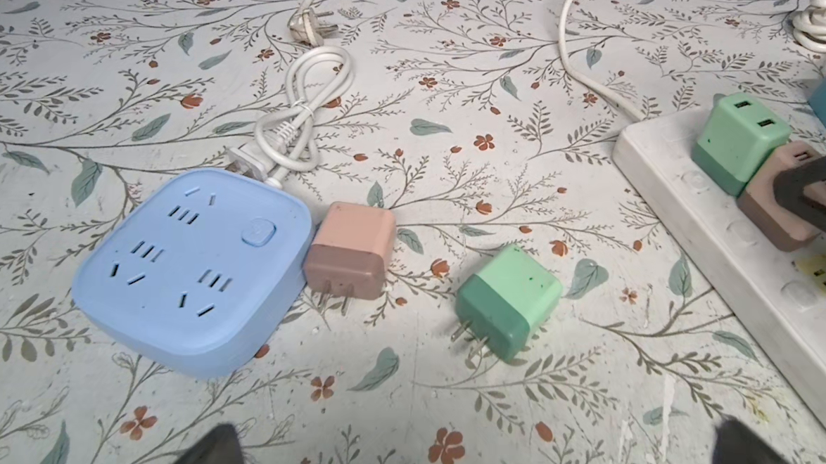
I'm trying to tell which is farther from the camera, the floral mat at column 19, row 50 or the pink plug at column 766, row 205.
That's the floral mat.

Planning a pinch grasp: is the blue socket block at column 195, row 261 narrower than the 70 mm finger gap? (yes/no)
no

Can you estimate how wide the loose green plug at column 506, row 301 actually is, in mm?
I'd say 43 mm.

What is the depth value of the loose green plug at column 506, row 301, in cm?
The depth is 24.8 cm.

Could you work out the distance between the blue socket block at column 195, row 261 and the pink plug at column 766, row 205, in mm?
They're about 315 mm apart.

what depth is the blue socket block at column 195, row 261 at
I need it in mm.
That's 246 mm.

